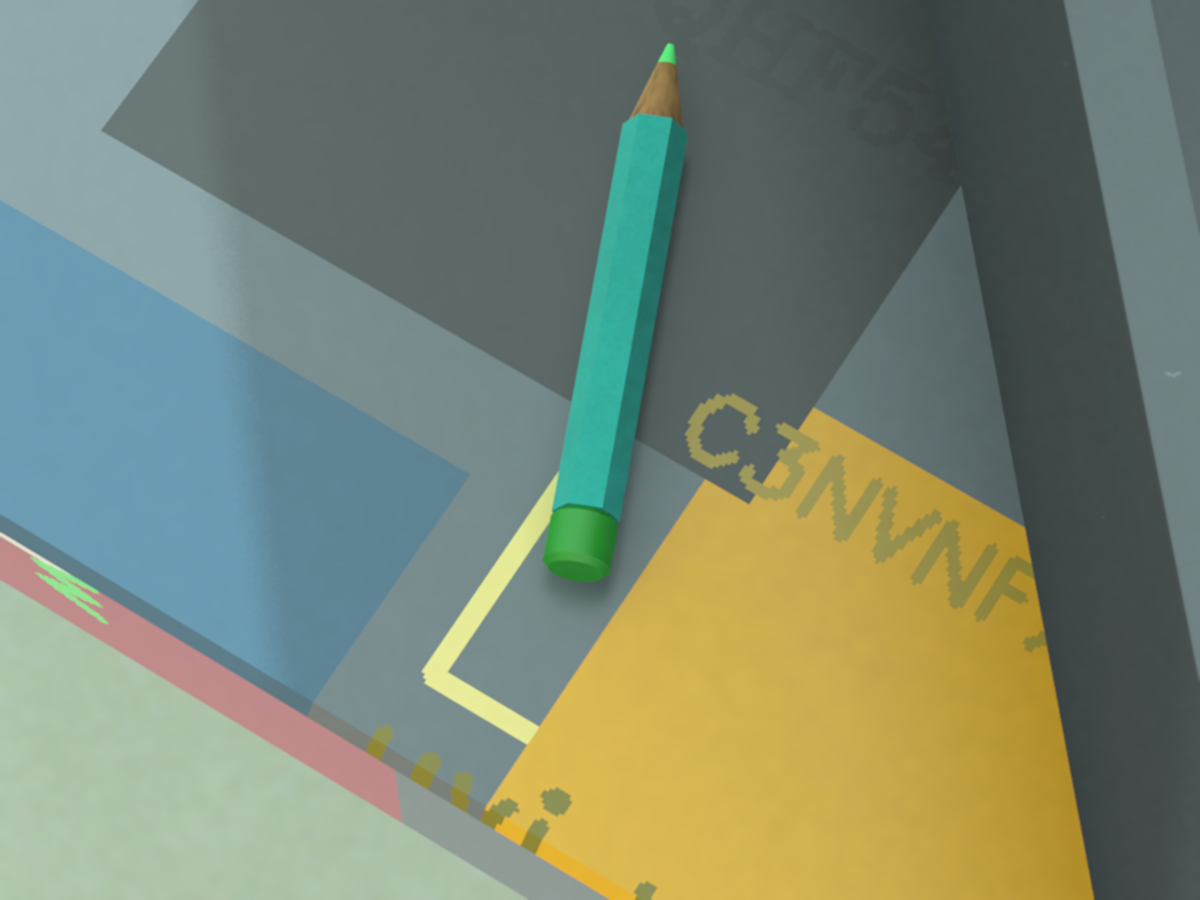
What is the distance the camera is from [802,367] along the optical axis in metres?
0.71

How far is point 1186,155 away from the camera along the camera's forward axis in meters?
0.72

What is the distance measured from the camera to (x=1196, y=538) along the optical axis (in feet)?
1.86

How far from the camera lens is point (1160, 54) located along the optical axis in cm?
59.3

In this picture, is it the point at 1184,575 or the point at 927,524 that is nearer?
the point at 1184,575

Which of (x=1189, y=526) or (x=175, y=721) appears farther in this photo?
(x=175, y=721)

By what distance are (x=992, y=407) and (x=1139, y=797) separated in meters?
0.10

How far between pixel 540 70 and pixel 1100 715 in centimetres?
15.2

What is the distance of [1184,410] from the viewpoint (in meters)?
0.57

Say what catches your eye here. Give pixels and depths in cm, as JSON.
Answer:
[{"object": "pencil", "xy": [618, 333], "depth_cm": 69.9}]

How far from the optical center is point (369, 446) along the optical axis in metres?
0.70

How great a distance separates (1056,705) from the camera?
686 mm

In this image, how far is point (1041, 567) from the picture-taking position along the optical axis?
2.245 ft

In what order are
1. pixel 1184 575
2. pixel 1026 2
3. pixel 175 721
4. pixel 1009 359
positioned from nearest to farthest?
pixel 1184 575 < pixel 1026 2 < pixel 1009 359 < pixel 175 721

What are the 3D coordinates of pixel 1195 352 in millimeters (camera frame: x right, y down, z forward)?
(76, -12, 577)

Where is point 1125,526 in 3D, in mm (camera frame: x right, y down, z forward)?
(70, 10, 601)

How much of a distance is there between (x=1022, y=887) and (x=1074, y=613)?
45 millimetres

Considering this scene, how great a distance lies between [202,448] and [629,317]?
69mm
